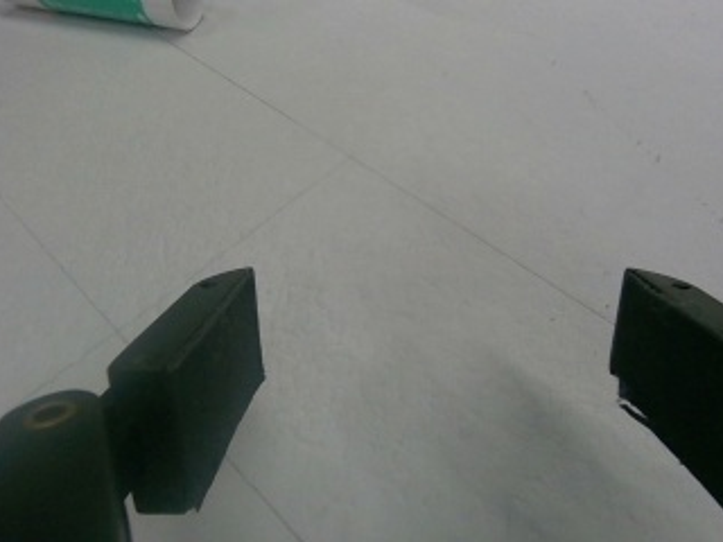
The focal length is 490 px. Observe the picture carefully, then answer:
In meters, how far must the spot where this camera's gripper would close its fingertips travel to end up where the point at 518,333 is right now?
0.04

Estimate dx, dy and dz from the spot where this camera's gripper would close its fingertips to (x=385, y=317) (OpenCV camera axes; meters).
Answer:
(-0.009, 0.007, 0.029)

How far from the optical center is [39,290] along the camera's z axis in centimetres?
15.3

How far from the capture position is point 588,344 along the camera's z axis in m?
0.13

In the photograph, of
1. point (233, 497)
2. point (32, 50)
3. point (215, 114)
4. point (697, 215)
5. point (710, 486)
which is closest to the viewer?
point (710, 486)

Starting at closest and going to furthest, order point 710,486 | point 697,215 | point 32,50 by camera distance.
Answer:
point 710,486 → point 697,215 → point 32,50

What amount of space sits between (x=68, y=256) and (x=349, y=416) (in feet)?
0.34

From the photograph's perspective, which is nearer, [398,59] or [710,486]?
[710,486]

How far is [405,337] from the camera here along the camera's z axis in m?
0.14

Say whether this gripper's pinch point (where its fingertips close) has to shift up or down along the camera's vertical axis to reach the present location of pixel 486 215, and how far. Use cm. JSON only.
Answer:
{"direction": "up", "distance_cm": 2.5}

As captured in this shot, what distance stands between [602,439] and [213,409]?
0.09 m

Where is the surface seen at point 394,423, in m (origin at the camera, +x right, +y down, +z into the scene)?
(0.008, 0.038, 0.123)

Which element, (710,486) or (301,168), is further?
(301,168)

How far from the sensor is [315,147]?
7.14 inches

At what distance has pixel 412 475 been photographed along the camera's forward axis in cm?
11.6

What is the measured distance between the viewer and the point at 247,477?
118 mm

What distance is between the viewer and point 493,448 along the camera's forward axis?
118mm

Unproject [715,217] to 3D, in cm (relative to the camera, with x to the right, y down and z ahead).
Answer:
(11.6, -1.8, 15.3)

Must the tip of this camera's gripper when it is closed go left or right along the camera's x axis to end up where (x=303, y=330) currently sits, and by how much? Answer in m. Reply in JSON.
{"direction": "left", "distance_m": 0.032}

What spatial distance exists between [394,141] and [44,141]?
13.1 cm

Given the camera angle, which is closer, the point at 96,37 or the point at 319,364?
the point at 319,364

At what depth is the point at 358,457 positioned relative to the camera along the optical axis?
0.12 m

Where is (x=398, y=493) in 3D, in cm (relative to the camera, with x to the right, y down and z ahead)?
(0.9, 5.2, 11.4)

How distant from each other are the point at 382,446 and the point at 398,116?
12.4cm

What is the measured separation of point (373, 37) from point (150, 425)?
0.661 feet

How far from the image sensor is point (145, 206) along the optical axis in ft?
0.56

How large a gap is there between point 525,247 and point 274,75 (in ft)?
0.42
